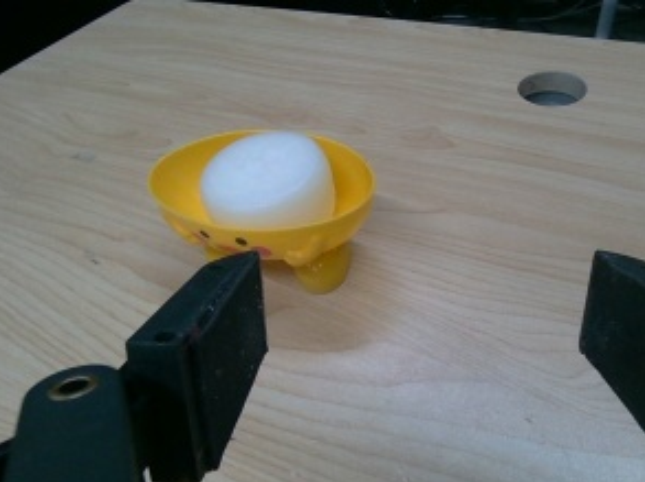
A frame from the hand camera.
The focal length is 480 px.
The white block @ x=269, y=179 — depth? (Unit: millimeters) 226 mm
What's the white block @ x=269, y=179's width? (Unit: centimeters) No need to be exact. 6 cm
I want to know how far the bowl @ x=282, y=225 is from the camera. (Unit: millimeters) 223 mm
